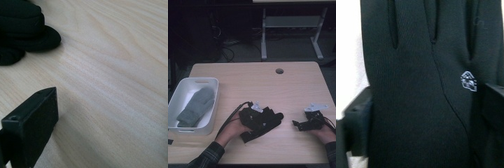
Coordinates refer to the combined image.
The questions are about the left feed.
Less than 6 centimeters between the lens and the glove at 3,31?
no

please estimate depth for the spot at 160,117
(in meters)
About 0.10 meters from the camera.

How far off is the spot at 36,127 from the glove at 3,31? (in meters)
roughly 0.09 meters

